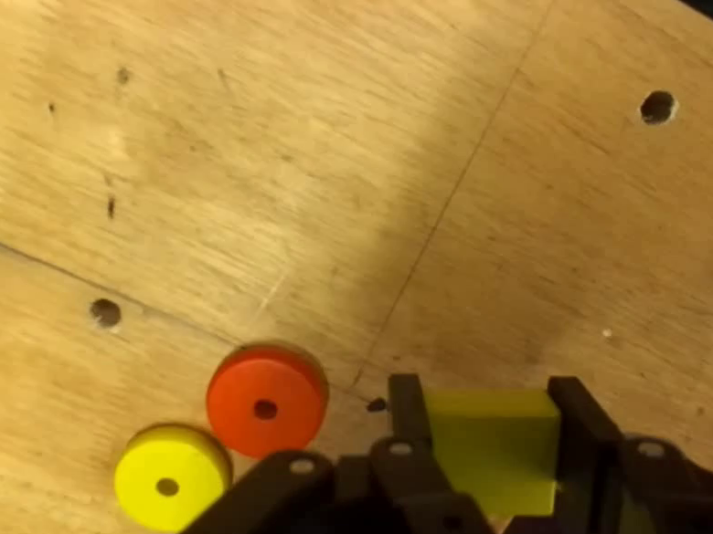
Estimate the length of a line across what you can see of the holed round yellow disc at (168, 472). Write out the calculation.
Actual span ≈ 3.7 cm
Edges: (124, 512), (211, 435)
Apparent span = sqrt((211 - 124)^2 + (512 - 435)^2) = 116 px
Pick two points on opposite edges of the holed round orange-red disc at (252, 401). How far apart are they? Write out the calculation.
Actual span ≈ 3.7 cm
Edges: (207, 413), (327, 383)
Apparent span = sqrt((327 - 207)^2 + (413 - 383)^2) = 124 px
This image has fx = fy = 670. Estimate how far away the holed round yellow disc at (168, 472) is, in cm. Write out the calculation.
Distance from the camera = focal length * actual span / apparent span = 670 * 3.7 / 116 = 21.4 cm
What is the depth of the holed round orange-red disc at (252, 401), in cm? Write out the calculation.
Distance from the camera = focal length * actual span / apparent span = 670 * 3.7 / 124 = 20.0 cm
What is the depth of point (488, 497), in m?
0.158
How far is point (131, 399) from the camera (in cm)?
20.9
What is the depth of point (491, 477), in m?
0.156
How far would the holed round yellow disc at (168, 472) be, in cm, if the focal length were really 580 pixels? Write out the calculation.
Distance from the camera = focal length * actual span / apparent span = 580 * 3.7 / 116 = 18.5 cm
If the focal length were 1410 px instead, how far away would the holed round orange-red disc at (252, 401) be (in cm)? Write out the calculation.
Distance from the camera = focal length * actual span / apparent span = 1410 * 3.7 / 124 = 42.1 cm
